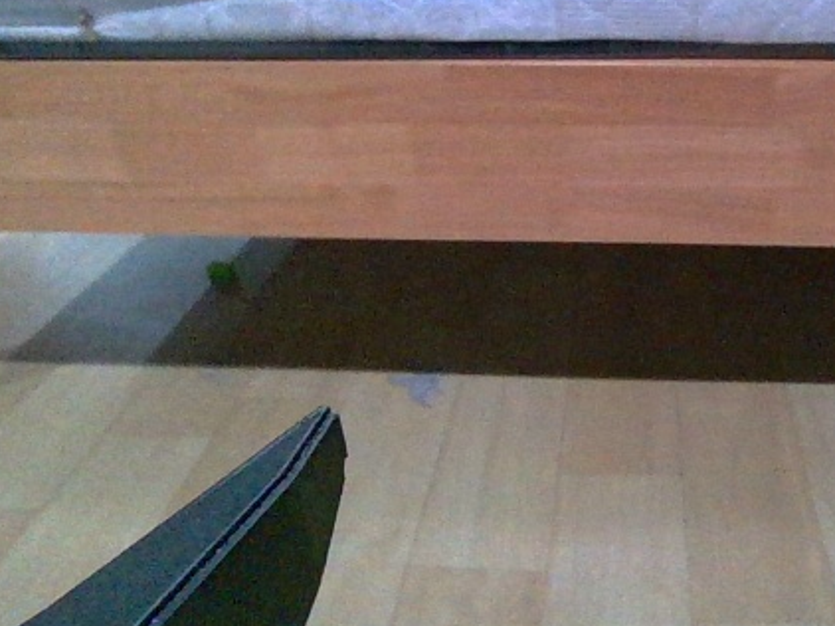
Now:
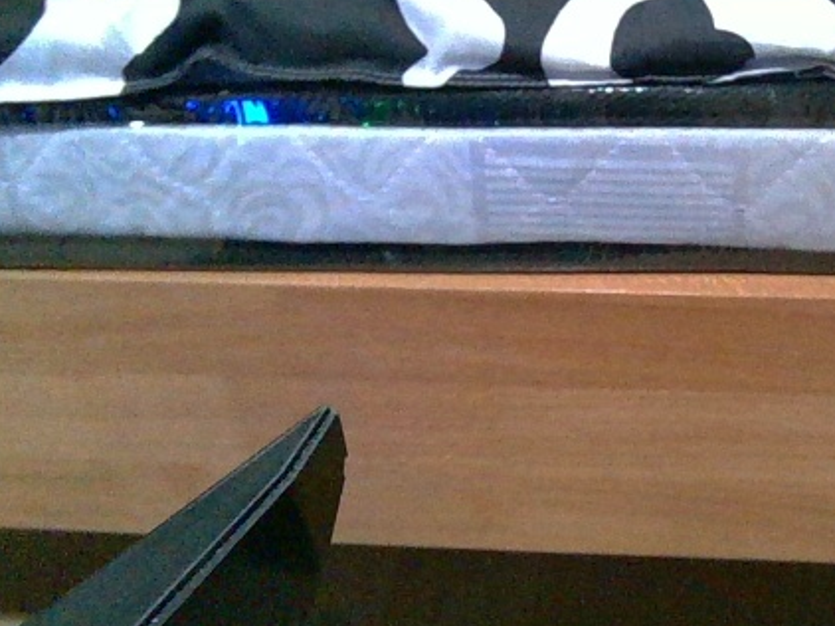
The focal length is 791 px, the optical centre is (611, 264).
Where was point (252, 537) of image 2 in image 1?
on the gripper
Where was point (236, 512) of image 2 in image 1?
on the gripper
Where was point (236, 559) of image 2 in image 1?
on the gripper
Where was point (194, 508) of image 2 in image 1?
on the gripper
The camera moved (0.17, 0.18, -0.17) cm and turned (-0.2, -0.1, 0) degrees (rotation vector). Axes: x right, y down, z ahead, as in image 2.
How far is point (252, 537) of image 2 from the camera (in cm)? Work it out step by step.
In image 1: it moves with the camera, so can't triangulate
Estimated depth: about 7.7 cm
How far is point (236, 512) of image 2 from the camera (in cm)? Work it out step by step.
In image 1: it moves with the camera, so can't triangulate
Estimated depth: about 7.6 cm
